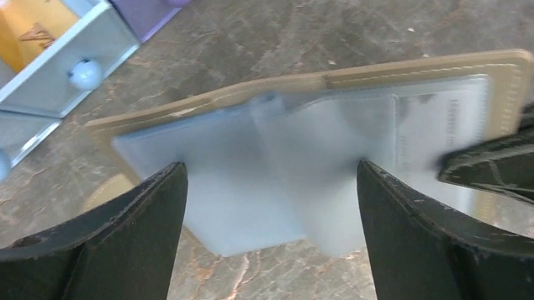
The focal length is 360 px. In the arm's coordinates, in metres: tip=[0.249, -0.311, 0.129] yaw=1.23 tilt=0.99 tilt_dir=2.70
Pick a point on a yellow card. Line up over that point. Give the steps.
Yellow card: at (18, 18)
Spot straight below the gripper: (271, 170)
Offset right in the image ~ -0.154 m
Offset up in the image ~ 0.100 m
Image right, in the arm's axes = (cos(yaw), sin(yaw)) = (cos(1.23), sin(1.23)) = (0.334, 0.942)
Image up, in the arm's axes = (-sin(yaw), cos(yaw)) = (-0.942, 0.334)
Move = offset right * image right + offset up * image up = -0.154 * (0.334, 0.942) + 0.100 * (-0.942, 0.334) = (-0.146, -0.112) m
Goal = tip + move = (0.249, -0.311) + (-0.146, -0.112) = (0.103, -0.423) m
Length of the move = sqrt((-0.146)**2 + (-0.112)**2) = 0.184 m
Lined up before the move (within 0.02 m)? 0.184 >= 0.02, so no
